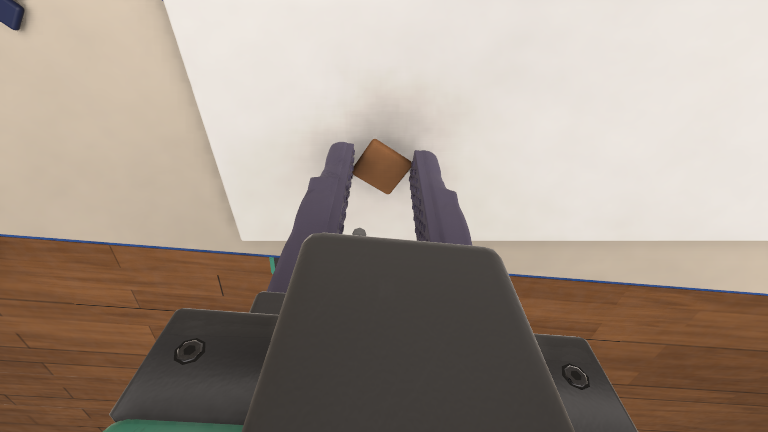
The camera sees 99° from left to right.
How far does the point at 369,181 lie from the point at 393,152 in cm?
2.0

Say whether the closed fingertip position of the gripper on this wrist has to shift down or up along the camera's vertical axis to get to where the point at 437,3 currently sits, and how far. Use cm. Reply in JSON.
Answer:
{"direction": "up", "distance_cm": 6.9}

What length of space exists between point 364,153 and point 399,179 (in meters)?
0.02

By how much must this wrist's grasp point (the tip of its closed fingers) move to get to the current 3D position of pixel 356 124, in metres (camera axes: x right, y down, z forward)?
(-0.014, -0.023, 0.016)

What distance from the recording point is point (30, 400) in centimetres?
188.9

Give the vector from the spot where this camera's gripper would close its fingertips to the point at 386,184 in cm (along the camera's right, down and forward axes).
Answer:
(0.2, 1.1, 0.4)

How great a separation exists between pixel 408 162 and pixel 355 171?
27mm

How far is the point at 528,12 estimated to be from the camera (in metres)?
0.15

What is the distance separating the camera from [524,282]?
131.4 cm

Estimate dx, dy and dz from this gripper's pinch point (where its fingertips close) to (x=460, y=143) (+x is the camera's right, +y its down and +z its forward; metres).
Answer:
(0.044, -0.014, 0.021)

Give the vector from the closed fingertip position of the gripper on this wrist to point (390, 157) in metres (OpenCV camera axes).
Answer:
(0.004, -0.001, -0.005)

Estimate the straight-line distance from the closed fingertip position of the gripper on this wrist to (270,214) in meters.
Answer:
0.09

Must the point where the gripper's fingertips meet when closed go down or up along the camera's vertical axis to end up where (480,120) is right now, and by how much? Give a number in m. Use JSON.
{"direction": "up", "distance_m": 0.025}

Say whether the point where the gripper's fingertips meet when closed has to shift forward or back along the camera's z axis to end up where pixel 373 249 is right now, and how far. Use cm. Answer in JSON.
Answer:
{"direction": "back", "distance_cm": 11.8}

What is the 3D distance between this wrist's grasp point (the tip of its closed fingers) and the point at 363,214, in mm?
58

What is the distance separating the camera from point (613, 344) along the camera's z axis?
1542 millimetres

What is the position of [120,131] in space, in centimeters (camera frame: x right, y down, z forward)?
(-15.7, -5.0, 19.8)

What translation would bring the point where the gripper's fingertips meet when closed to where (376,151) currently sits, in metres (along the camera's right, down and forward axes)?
(-0.003, -0.004, -0.007)

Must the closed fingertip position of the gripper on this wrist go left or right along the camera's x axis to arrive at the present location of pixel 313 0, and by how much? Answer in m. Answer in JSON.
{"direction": "left", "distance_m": 0.031}

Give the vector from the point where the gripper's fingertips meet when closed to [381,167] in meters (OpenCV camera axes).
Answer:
(-0.001, 0.003, -0.002)
